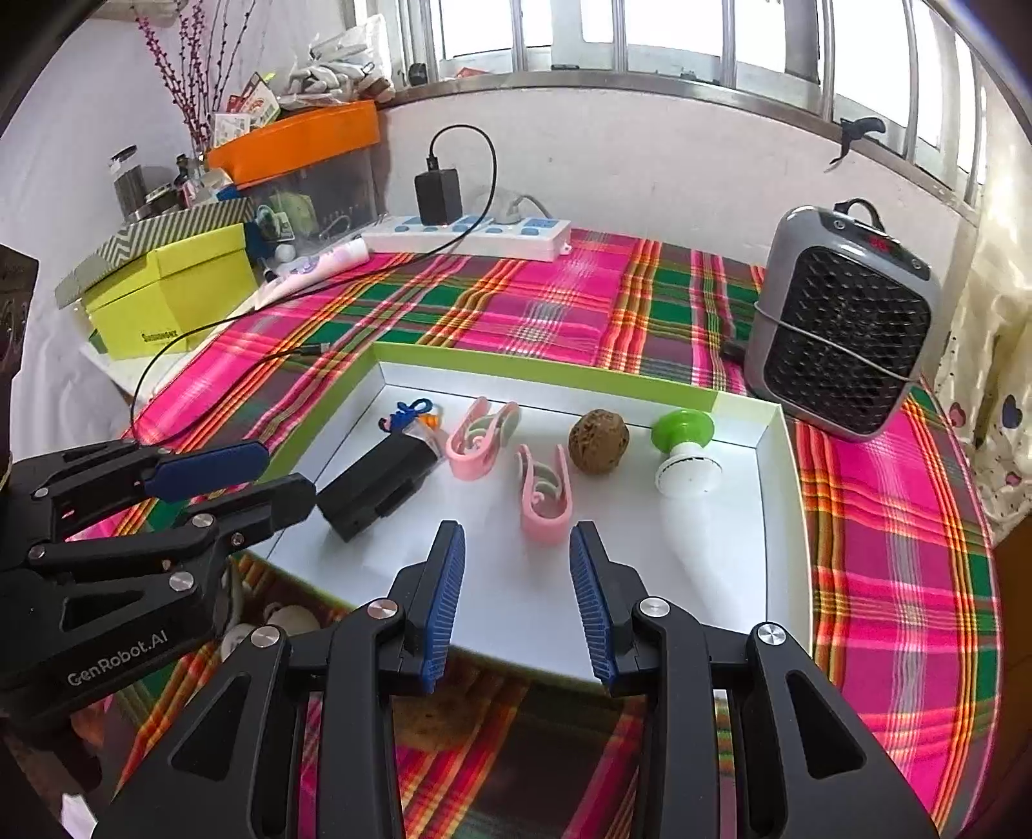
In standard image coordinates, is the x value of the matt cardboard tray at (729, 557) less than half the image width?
no
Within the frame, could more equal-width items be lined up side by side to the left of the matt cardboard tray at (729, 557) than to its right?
yes
